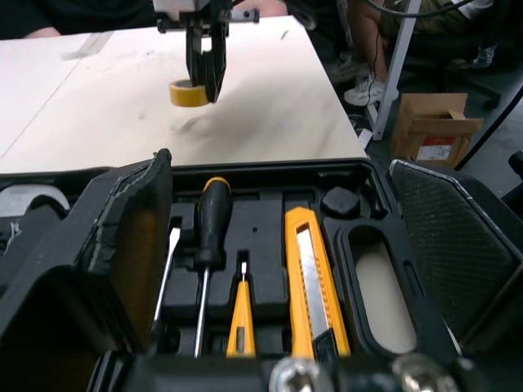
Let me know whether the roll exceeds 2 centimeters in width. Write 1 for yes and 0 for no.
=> 1
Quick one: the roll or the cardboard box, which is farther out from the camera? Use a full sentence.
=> Between the cardboard box and the roll, the greater distance from the camera belongs to the cardboard box.
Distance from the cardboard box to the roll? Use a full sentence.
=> The Euclidean distance from the roll to the cardboard box measures 113.9 centimeters.
